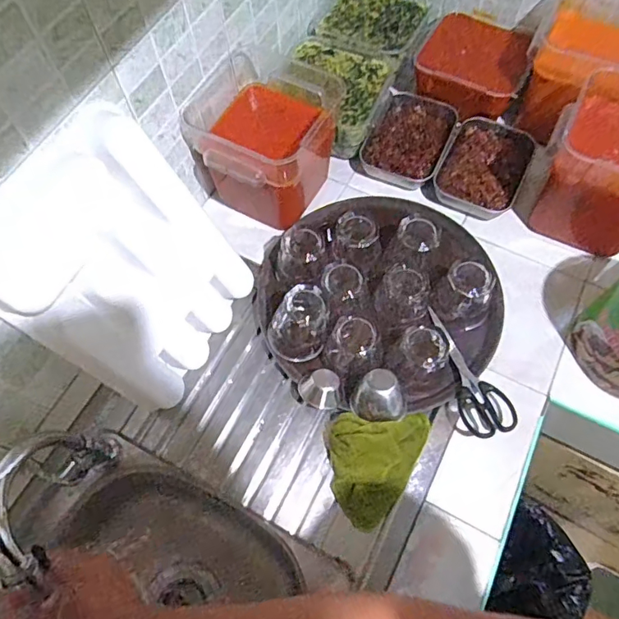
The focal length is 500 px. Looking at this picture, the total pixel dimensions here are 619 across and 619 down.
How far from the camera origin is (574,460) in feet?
2.670

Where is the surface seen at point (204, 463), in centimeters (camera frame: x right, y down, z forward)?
(-13.7, 20.2, 65.5)

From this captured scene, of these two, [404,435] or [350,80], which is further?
[350,80]

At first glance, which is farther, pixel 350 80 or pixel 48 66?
pixel 350 80

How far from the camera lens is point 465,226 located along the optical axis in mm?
779

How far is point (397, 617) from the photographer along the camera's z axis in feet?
1.194

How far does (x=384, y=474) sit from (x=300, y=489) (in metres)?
0.109

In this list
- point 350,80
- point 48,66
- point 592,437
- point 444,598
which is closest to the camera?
point 48,66

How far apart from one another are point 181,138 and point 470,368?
20.13 inches

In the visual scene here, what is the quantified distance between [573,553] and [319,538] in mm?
756

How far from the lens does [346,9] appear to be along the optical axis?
908 mm

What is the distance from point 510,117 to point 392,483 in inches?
25.29

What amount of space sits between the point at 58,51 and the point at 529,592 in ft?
3.901

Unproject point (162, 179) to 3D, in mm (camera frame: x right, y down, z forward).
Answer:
(-168, -148, 569)

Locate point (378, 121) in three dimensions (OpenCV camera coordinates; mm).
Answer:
(118, -319, 845)

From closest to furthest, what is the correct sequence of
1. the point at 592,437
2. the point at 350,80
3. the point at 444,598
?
the point at 444,598 → the point at 592,437 → the point at 350,80

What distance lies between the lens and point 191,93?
672 millimetres

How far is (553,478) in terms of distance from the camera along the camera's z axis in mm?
909

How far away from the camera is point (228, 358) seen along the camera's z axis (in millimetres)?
734

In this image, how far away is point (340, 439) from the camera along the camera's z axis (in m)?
0.614

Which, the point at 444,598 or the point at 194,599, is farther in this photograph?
the point at 194,599

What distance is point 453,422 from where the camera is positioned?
2.167 feet

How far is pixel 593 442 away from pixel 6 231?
80.0cm
